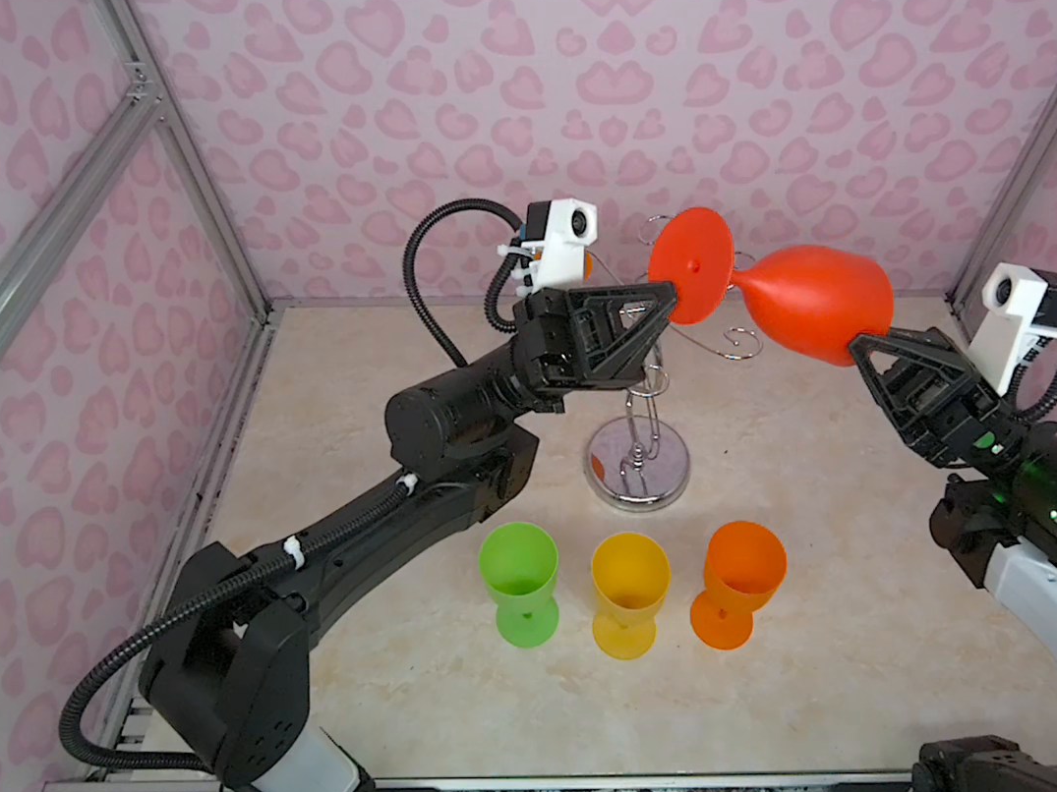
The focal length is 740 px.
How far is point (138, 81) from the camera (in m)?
0.919
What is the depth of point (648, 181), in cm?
109.5
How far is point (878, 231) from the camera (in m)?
1.169
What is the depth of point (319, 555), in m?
0.478
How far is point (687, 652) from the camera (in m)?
0.865
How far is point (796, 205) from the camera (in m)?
1.135
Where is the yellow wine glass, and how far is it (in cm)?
(631, 574), 81.3 cm
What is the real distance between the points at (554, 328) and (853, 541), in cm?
63.9
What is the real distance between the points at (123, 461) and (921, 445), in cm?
91.2
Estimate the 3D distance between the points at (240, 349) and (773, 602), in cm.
92.9
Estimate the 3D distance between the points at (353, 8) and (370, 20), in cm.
2.3
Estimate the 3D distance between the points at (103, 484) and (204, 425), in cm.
23.2
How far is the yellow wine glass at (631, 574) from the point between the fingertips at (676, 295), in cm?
43.2
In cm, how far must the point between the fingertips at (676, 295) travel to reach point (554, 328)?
8.7
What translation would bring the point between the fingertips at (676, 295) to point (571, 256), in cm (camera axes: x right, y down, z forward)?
-6.9, -3.3, 5.2
